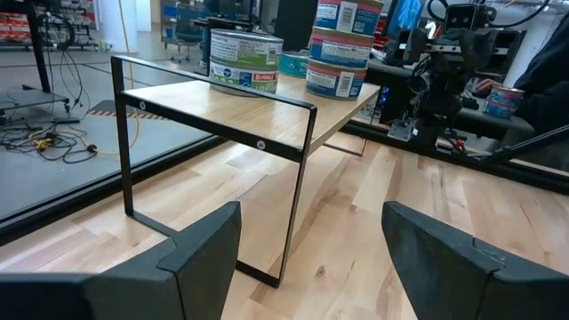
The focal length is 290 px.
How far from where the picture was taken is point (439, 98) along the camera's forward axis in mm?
615

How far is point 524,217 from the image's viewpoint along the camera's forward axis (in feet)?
1.549

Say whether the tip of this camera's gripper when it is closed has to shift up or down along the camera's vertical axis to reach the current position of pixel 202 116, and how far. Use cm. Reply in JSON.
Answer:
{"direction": "up", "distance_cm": 5.9}

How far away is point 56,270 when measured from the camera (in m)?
0.258

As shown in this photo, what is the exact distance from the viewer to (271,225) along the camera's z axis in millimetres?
362

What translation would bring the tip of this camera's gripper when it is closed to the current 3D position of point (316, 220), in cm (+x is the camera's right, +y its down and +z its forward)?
(3.0, 5.8, 27.7)

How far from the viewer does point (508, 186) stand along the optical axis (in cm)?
58.2

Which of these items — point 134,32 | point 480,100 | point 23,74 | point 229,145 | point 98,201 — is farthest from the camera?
point 134,32

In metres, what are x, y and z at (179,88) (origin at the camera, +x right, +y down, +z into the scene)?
(-0.122, -0.084, 0.324)

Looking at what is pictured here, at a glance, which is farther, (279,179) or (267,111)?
(279,179)

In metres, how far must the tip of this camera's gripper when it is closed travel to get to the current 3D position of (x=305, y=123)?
0.176

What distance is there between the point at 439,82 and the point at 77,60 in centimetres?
498.6

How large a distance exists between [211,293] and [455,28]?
0.582 m

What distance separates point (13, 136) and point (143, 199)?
2.557 meters

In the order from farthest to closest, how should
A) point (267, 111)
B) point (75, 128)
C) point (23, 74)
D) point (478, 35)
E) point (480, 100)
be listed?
point (23, 74)
point (75, 128)
point (480, 100)
point (478, 35)
point (267, 111)

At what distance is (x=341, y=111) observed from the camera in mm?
337

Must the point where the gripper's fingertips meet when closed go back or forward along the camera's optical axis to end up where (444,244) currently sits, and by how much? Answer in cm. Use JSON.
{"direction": "back", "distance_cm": 3.9}

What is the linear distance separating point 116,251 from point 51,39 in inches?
149.58

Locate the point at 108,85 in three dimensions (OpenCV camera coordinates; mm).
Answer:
(-2237, -967, 3571)

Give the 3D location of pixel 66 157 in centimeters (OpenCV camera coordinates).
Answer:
(-152.9, -3.6, 197.5)

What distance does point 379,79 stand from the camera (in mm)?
997

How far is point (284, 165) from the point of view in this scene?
51.6cm

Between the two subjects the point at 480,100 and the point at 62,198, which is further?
the point at 480,100

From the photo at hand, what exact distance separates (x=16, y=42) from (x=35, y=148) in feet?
9.349

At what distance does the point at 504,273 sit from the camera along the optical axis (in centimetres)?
5.6

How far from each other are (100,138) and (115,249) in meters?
2.446

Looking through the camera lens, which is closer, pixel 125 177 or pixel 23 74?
pixel 125 177
